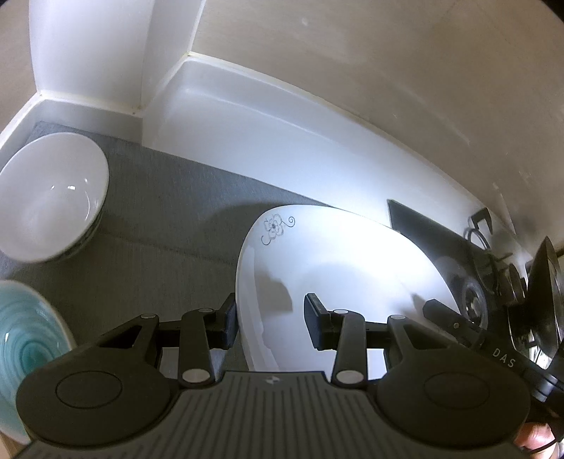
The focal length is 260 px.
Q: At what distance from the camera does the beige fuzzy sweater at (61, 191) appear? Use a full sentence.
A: I don't see the beige fuzzy sweater anywhere in the frame.
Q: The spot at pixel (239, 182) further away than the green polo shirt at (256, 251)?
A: I can't spot any green polo shirt.
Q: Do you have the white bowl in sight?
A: Yes
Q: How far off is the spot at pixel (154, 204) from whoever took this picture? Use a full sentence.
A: Looking through the camera, the spot at pixel (154, 204) is about 25.6cm away.
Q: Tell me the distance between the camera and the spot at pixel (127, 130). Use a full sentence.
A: The spot at pixel (127, 130) is at a depth of 26.1cm.
